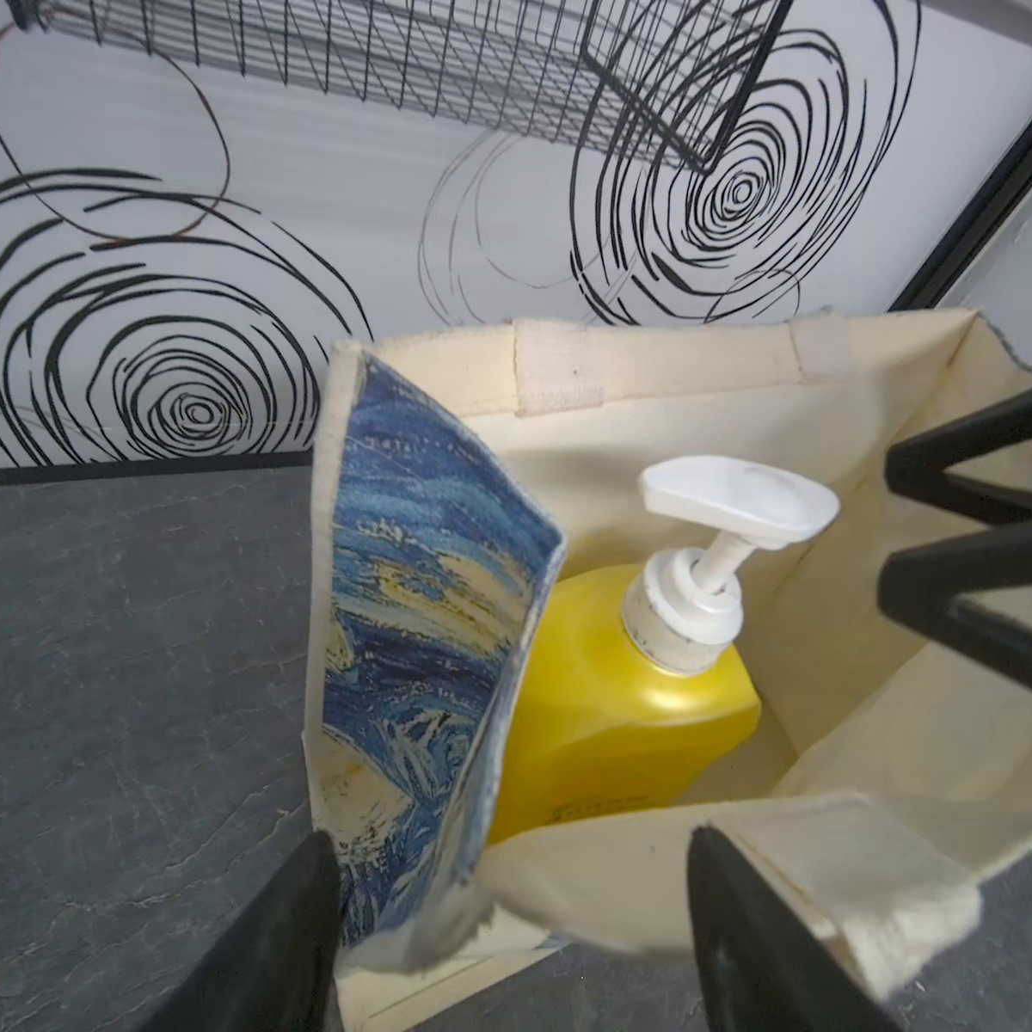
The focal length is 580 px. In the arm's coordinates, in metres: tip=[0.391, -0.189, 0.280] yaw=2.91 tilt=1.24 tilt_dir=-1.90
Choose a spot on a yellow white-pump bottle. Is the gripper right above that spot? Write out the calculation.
Yellow white-pump bottle: pixel (635, 700)
Going straight down, the gripper lands at: (364, 1021)
Gap right in the image: about 0.056 m
Gap up in the image: about 0.059 m
Image right, in the arm's axes = (cos(yaw), sin(yaw)) = (cos(2.91), sin(2.91)) = (-0.973, 0.230)
Image up, in the arm's axes = (-sin(yaw), cos(yaw)) = (-0.230, -0.973)
Move = gap right * image right + gap up * image up = 0.056 * (-0.973, 0.230) + 0.059 * (-0.230, -0.973) = (-0.068, -0.045) m
Target = tip + move = (0.391, -0.189) + (-0.068, -0.045) = (0.323, -0.234) m
Length of the move = sqrt((-0.068)^2 + (-0.045)^2) = 0.082 m
Lined up (within 0.02 m)? 0.082 >= 0.02, so no
